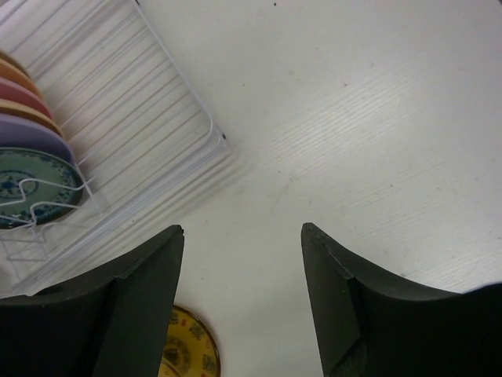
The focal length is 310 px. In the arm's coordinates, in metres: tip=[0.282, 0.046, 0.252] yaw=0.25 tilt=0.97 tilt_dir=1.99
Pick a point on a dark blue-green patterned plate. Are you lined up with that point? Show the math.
Dark blue-green patterned plate: at (21, 164)
Spot straight below the gripper: (296, 220)
Error right in the picture ≈ -0.286 m
Error up in the picture ≈ 0.065 m
Picture right, in the arm's axes = (cos(yaw), sin(yaw)) = (cos(0.25), sin(0.25)) = (0.969, 0.247)
Picture up, in the arm's axes = (-sin(yaw), cos(yaw)) = (-0.247, 0.969)
Move = error right × picture right + error up × picture up = -0.286 × (0.969, 0.247) + 0.065 × (-0.247, 0.969) = (-0.293, -0.008) m
New position = tip + move = (0.282, 0.046) + (-0.293, -0.008) = (-0.011, 0.038) m
Distance to move = √((-0.293)² + (-0.008)²) = 0.293 m
Lined up (within 0.02 m)? 0.293 ≥ 0.02, so no
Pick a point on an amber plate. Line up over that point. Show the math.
Amber plate: at (190, 355)
Spot straight below the gripper: (296, 220)
Error right in the picture ≈ -0.136 m
Error up in the picture ≈ -0.170 m
Picture right, in the arm's axes = (cos(yaw), sin(yaw)) = (cos(0.25), sin(0.25)) = (0.969, 0.247)
Picture up, in the arm's axes = (-sin(yaw), cos(yaw)) = (-0.247, 0.969)
Move = error right × picture right + error up × picture up = -0.136 × (0.969, 0.247) + (-0.170) × (-0.247, 0.969) = (-0.090, -0.198) m
New position = tip + move = (0.282, 0.046) + (-0.090, -0.198) = (0.192, -0.152) m
Distance to move = √((-0.090)² + (-0.198)²) = 0.217 m
Lined up before moving (within 0.02 m)? 0.217 ≥ 0.02, so no
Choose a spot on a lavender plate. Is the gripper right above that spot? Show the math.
Lavender plate: at (20, 133)
Spot straight below the gripper: (296, 220)
Error right in the picture ≈ -0.281 m
Error up in the picture ≈ 0.097 m
Picture right, in the arm's axes = (cos(yaw), sin(yaw)) = (cos(0.25), sin(0.25)) = (0.969, 0.247)
Picture up, in the arm's axes = (-sin(yaw), cos(yaw)) = (-0.247, 0.969)
Move = error right × picture right + error up × picture up = -0.281 × (0.969, 0.247) + 0.097 × (-0.247, 0.969) = (-0.296, 0.025) m
New position = tip + move = (0.282, 0.046) + (-0.296, 0.025) = (-0.014, 0.071) m
Distance to move = √((-0.296)² + 0.025²) = 0.297 m
Lined up (within 0.02 m)? 0.297 ≥ 0.02, so no
